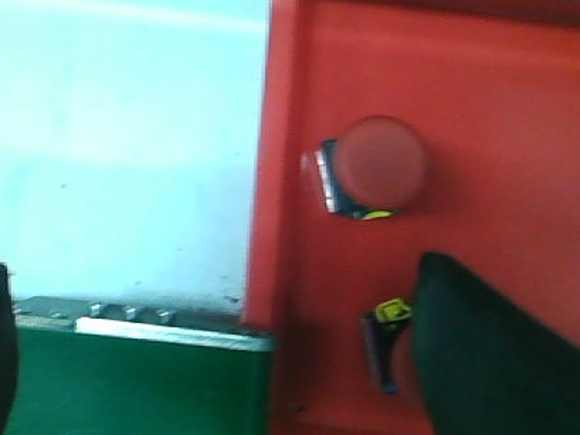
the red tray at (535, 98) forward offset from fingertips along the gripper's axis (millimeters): 241
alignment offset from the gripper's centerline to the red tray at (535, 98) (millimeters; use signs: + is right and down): [160, 43]
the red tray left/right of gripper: right
